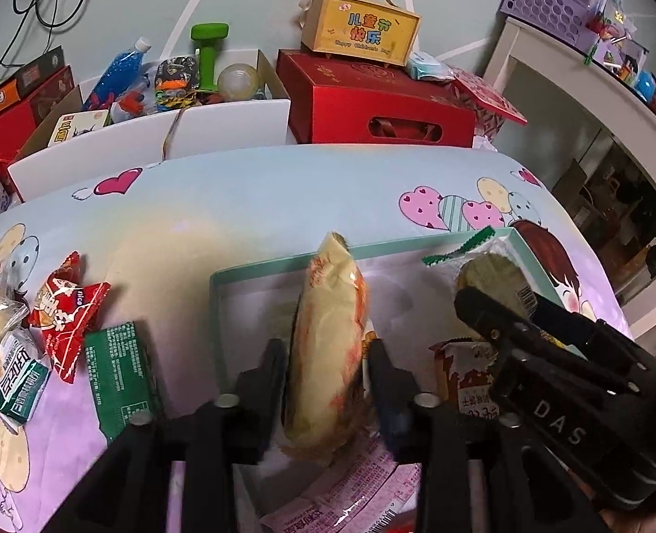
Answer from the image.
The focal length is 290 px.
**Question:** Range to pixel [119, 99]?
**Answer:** 33.8 cm.

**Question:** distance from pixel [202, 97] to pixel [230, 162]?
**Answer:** 24.1 cm.

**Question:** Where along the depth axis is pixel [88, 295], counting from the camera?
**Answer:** 13.6 cm.

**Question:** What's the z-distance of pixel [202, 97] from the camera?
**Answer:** 39.6 cm.

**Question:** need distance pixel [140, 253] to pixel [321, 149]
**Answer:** 22.8 cm.

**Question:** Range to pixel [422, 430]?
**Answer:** 6.8 cm.

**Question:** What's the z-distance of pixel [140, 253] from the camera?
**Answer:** 19.6 cm.

